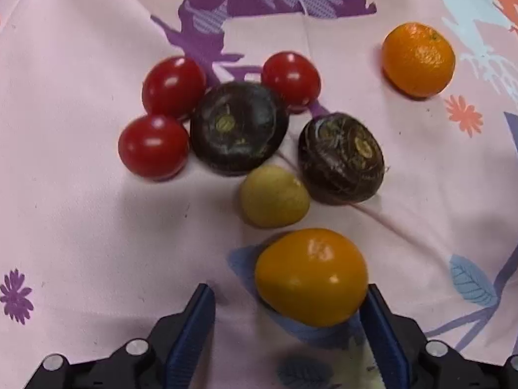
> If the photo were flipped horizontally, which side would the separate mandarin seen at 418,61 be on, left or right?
left
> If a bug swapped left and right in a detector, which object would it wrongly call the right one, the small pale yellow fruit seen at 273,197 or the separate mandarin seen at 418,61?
the small pale yellow fruit
